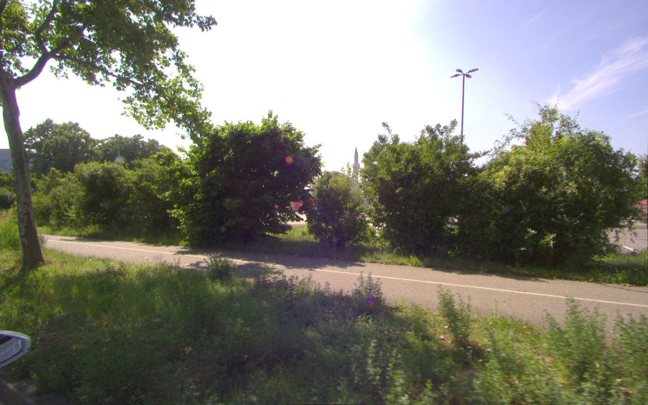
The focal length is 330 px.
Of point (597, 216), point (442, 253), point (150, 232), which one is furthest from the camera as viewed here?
point (150, 232)

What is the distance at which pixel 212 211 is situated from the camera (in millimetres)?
12981

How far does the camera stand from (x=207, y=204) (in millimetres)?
12734

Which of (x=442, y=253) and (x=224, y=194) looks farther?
(x=224, y=194)

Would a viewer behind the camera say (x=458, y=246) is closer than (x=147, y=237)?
Yes

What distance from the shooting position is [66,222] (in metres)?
22.7

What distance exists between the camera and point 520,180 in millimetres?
8432

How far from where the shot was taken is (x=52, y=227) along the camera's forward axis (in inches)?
825

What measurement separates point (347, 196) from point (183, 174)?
7.27m

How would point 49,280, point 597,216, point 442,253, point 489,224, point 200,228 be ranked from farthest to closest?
point 200,228 > point 442,253 > point 489,224 > point 597,216 > point 49,280

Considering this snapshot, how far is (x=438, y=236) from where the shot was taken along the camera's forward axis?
32.2ft

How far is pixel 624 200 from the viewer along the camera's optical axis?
297 inches

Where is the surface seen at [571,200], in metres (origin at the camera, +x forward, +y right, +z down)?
(7.69, 5.72, -0.18)

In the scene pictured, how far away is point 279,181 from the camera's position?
1397cm

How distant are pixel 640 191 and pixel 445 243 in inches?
176

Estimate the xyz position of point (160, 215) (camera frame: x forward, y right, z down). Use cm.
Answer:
(1683, -834, 33)

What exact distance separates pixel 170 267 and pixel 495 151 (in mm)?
8319

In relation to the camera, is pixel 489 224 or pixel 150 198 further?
pixel 150 198

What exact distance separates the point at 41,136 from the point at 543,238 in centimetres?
10263

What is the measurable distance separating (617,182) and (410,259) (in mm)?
5063

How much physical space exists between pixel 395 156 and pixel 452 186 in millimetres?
1804

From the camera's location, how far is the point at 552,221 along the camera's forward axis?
801cm

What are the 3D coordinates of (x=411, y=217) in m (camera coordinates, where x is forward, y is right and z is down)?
(9.86, 2.58, 0.26)
